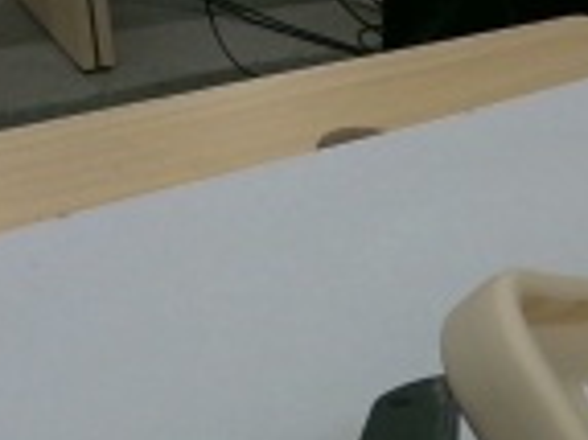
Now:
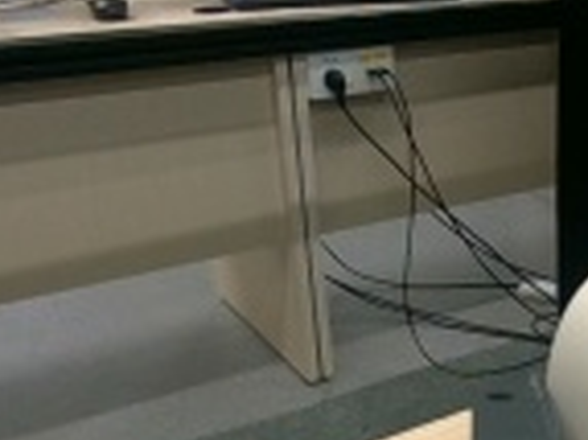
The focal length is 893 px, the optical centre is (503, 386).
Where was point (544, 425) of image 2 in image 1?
on the gripper
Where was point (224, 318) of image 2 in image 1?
out of view
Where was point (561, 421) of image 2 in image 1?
moved
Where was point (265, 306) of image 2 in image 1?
out of view
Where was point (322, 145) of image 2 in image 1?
out of view
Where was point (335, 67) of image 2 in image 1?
out of view
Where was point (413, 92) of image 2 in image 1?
out of view
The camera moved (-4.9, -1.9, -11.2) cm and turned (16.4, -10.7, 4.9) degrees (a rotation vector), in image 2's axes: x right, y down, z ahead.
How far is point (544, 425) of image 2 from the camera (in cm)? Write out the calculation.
In image 1: it moves with the camera, so can't triangulate
Estimated depth ≈ 9.8 cm
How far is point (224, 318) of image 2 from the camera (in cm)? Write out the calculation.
In image 1: out of view, so can't triangulate
Estimated depth ≈ 216.4 cm
